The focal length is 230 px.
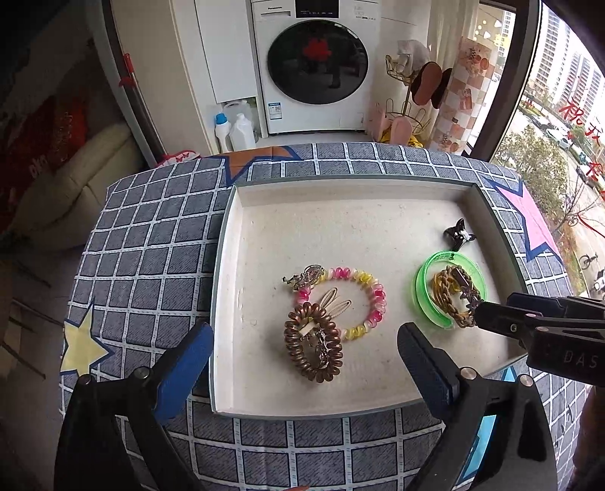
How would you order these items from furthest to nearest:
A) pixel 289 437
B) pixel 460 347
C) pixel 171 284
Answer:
pixel 171 284
pixel 460 347
pixel 289 437

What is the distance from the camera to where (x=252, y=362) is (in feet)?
0.56

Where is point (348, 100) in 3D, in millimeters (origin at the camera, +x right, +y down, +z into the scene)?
(233, -853, 1039)

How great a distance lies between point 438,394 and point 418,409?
118 millimetres

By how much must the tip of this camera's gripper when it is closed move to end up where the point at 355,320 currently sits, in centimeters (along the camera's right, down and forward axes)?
(4.2, 1.6, 5.2)

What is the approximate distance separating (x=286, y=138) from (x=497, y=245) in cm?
130.7

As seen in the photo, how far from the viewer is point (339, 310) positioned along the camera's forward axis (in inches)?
7.41

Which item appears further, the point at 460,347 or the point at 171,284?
the point at 171,284

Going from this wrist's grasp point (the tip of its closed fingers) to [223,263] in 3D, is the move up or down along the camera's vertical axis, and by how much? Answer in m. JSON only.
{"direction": "up", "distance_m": 0.030}

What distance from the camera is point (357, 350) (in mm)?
172

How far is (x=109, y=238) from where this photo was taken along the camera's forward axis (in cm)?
24.4

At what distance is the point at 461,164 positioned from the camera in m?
0.29

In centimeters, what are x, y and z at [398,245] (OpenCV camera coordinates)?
(9.3, -1.3, 21.9)

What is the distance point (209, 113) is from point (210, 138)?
0.461 feet

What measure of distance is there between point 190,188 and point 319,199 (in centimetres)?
17.4

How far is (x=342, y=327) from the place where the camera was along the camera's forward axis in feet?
0.59

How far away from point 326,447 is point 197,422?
0.353 feet

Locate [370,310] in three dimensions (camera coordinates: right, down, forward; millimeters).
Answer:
(55, 43, 185)

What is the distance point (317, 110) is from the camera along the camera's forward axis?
1100mm

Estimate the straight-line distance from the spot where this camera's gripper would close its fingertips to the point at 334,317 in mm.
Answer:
62

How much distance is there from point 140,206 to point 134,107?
0.87 meters

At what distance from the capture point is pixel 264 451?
0.441 ft

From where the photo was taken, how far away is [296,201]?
248mm

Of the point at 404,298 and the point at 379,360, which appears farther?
the point at 404,298

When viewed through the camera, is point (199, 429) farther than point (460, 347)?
No

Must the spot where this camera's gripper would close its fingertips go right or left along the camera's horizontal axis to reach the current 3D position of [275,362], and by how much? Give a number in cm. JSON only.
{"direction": "left", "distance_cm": 2.3}

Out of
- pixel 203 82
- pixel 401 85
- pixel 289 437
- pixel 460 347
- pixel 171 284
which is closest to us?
pixel 289 437
